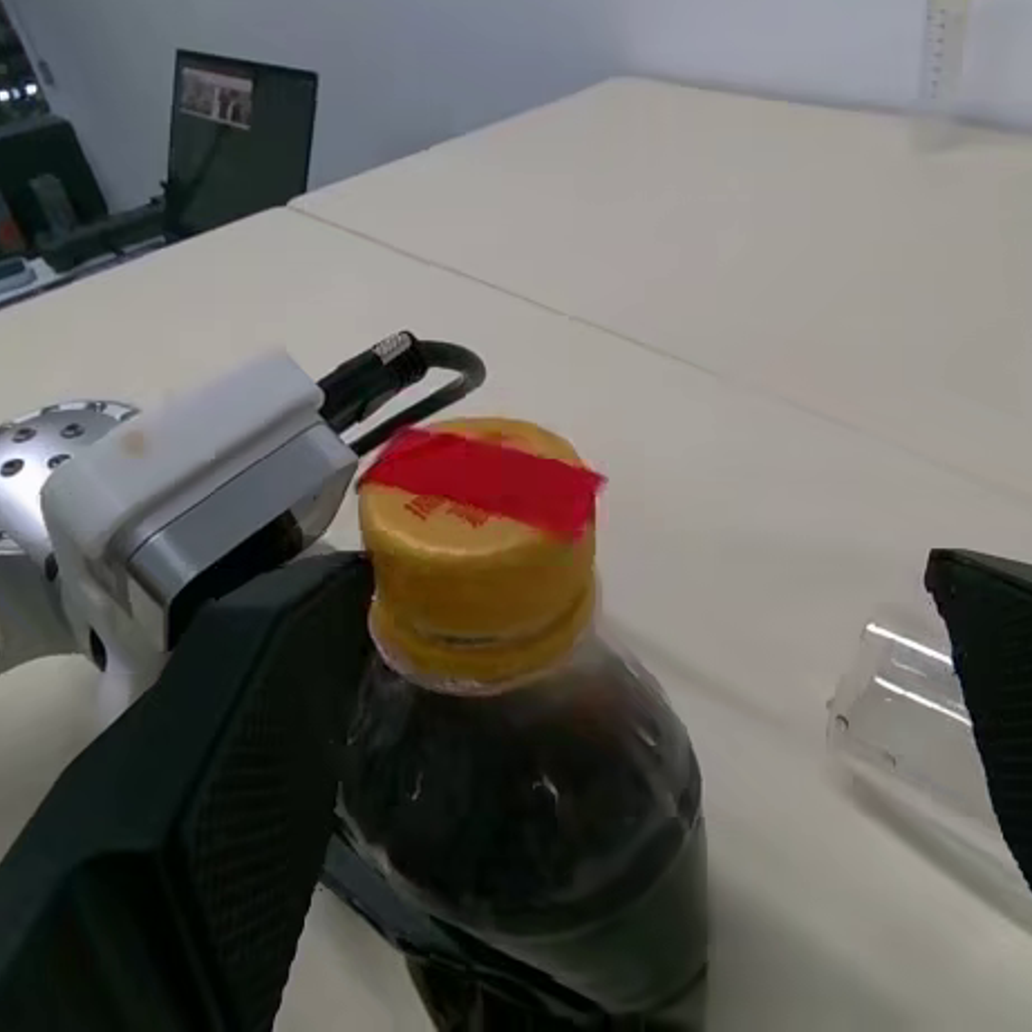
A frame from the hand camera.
Prompt: I'd like to know the width of the yellow cap seen at (477, 545). Reply in plain English.
Response: It's about 1.0 inches across.

Prompt: Need depth of the yellow cap seen at (477, 545) from the camera. Reply in plain English.
Response: It's roughly 3.6 inches from the lens.

Prompt: What's the camera's distance to the bottle seen at (518, 798)? Reply in plain English.
Response: That's 4.4 inches.

